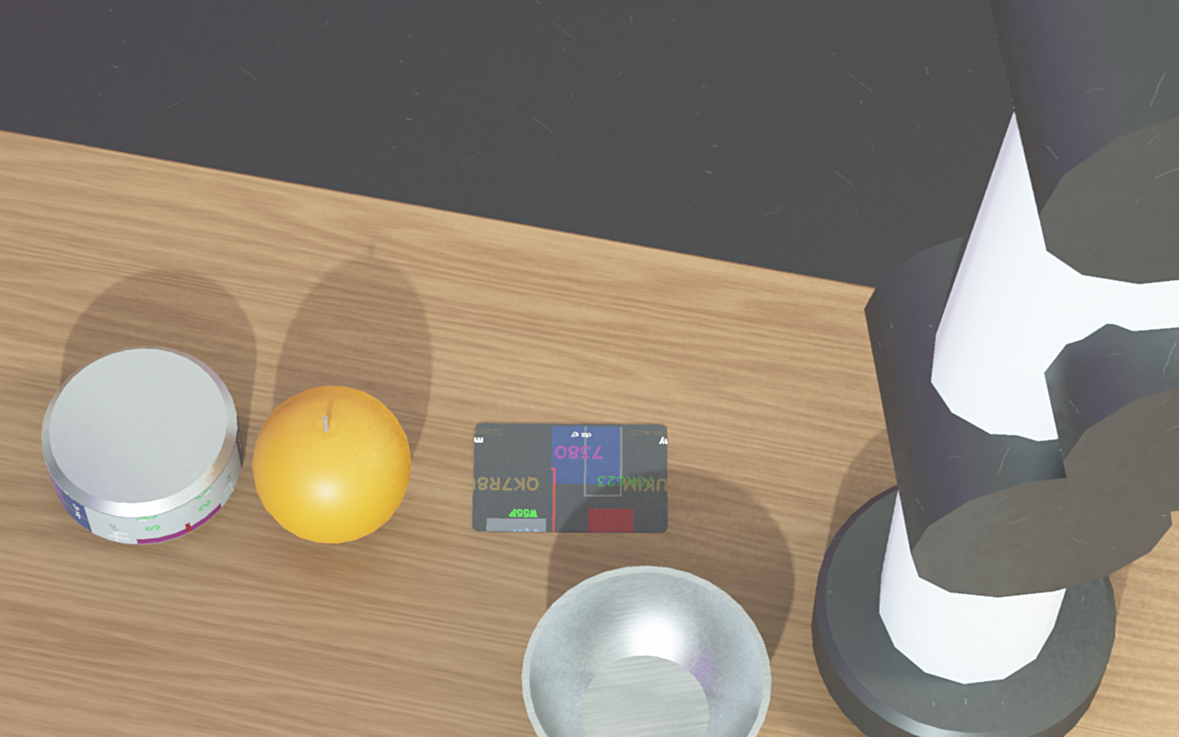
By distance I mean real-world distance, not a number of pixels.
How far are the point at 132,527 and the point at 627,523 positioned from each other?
21.5 centimetres

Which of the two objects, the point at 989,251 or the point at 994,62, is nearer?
the point at 989,251

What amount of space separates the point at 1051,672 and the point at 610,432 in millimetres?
228

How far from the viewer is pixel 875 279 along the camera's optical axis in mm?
2149

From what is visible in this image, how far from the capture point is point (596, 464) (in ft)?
4.347

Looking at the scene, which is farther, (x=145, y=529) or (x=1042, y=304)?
(x=145, y=529)

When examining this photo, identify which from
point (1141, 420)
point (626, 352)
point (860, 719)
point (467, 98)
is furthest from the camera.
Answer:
point (467, 98)

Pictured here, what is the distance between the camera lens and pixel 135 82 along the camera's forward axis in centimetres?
223.4

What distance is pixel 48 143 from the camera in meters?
1.411

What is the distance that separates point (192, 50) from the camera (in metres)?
2.249

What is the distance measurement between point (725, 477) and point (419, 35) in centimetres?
99.8

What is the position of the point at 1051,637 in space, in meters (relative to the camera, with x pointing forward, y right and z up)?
(1.246, 0.193, -0.112)

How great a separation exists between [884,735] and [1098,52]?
1.457 ft

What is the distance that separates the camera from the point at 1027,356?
1013mm

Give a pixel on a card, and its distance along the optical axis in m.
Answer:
(570, 478), 1.322 m

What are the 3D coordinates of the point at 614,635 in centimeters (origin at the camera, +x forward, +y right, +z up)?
(127.2, 1.1, -11.4)

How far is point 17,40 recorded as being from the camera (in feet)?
7.394

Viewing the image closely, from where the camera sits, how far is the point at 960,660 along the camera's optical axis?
3.999 feet
